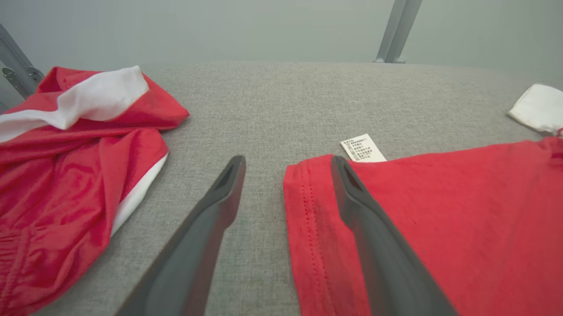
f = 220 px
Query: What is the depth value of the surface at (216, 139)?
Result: 18.5 cm
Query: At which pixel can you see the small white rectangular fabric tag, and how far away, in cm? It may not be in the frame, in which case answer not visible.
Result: (363, 148), 17.8 cm
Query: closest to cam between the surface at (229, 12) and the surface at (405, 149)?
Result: The surface at (405, 149)
